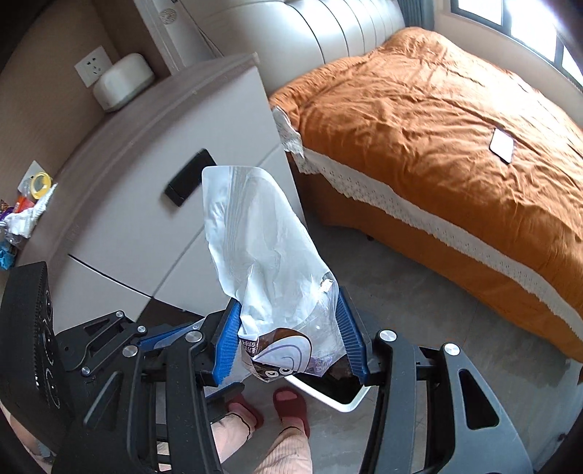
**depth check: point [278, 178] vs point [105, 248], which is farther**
Point [278, 178].

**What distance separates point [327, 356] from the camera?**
0.116 metres.

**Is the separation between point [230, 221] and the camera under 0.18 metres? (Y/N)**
Y.

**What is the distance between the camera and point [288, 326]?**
0.105 metres.

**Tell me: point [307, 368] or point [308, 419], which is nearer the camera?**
Point [307, 368].

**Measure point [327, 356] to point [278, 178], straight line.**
0.342 metres.

